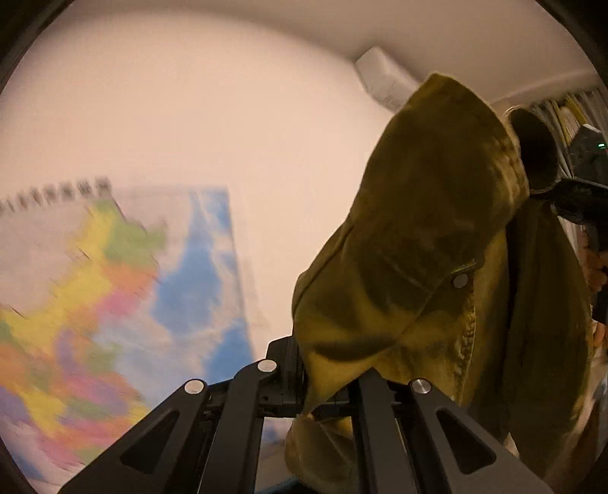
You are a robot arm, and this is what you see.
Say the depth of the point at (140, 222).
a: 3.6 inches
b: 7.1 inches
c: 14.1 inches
c: 14.1 inches
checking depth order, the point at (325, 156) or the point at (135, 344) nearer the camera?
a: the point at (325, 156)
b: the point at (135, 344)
b: the point at (135, 344)
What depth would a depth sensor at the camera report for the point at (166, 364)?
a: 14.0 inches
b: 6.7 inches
a: 14.0 inches
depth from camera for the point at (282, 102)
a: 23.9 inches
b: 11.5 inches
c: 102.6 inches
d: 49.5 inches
a: 23.9 inches
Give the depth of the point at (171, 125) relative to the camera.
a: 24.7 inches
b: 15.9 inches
b: 15.9 inches
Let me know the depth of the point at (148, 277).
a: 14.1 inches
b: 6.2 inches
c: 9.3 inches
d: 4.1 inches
a: 14.1 inches
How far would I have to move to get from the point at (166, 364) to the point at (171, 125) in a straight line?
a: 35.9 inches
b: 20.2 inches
b: 20.2 inches
